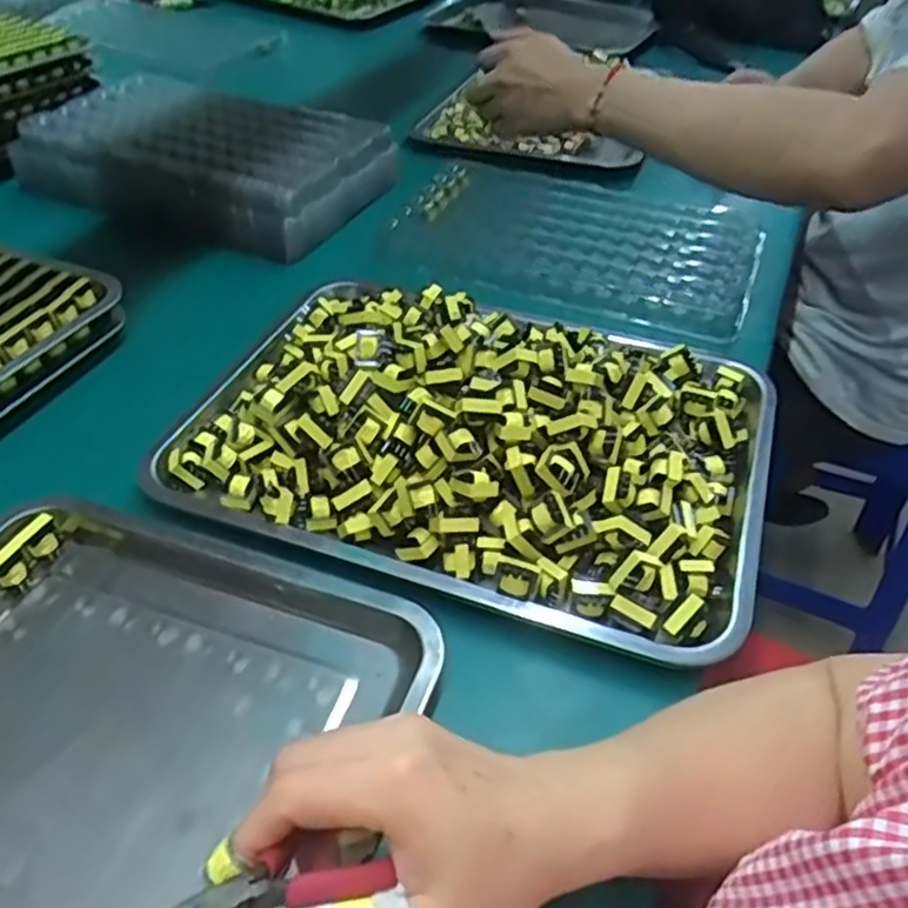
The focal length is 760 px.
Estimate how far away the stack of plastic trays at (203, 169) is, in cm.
83.3
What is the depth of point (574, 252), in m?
0.76
